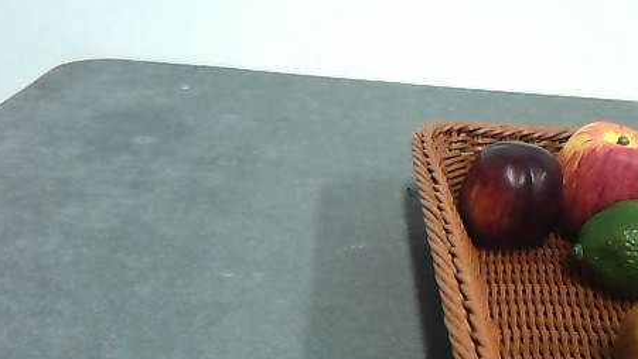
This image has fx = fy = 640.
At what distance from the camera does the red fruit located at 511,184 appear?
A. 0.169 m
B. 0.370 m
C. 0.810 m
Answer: B. 0.370 m
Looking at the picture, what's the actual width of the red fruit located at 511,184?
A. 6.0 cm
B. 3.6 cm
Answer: A. 6.0 cm
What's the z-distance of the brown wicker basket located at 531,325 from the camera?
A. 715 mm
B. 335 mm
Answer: B. 335 mm
